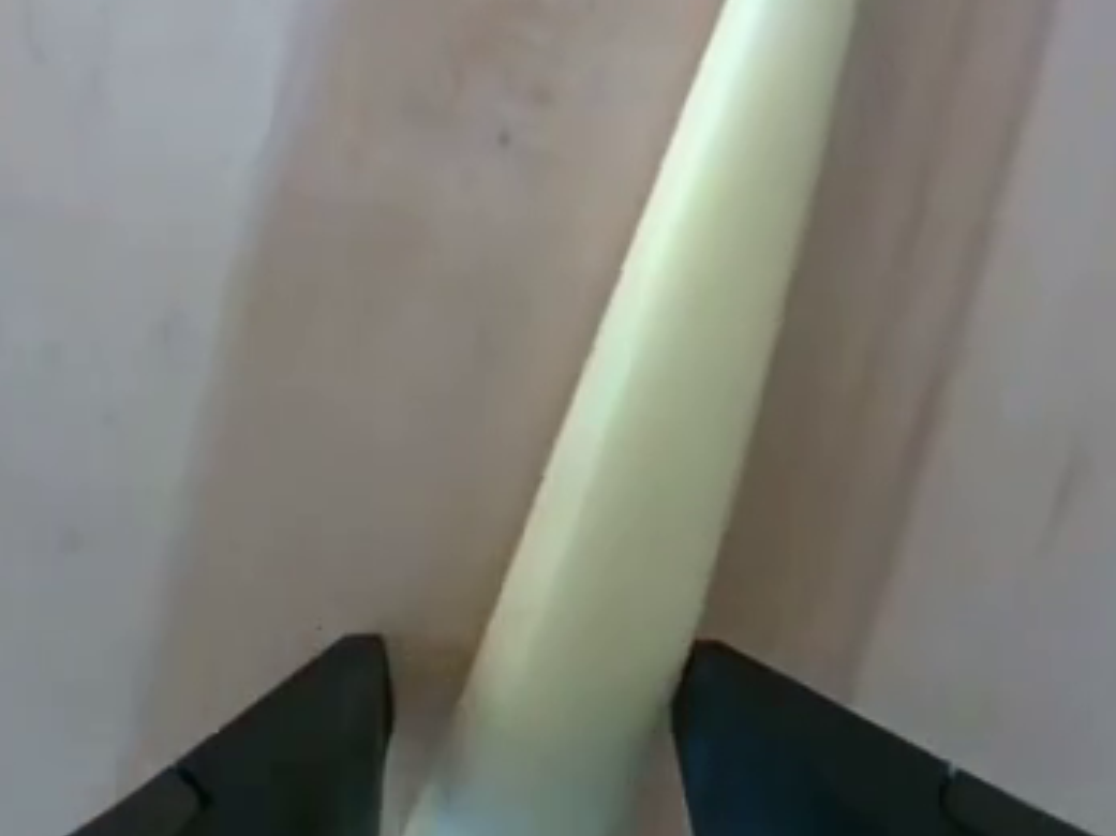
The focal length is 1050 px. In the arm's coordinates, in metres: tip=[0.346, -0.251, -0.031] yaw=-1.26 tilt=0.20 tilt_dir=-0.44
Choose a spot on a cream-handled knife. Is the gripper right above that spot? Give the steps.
Cream-handled knife: at (657, 429)
Spot straight below the gripper: (530, 680)
Gap right in the picture ≈ 0.011 m
Gap up in the picture ≈ 0.027 m
Picture right, in the arm's axes = (cos(yaw), sin(yaw)) = (cos(-1.26), sin(-1.26)) = (0.306, -0.952)
Picture up, in the arm's axes = (-sin(yaw), cos(yaw)) = (0.952, 0.306)
Move = gap right · picture right + gap up · picture up = 0.011 · (0.306, -0.952) + 0.027 · (0.952, 0.306) = (0.029, -0.002) m
Goal = tip + move = (0.346, -0.251) + (0.029, -0.002) = (0.375, -0.253) m
Length of the move = √(0.029² + (-0.002)²) = 0.029 m
Lined up (within 0.02 m)? 0.029 ≥ 0.02, so no
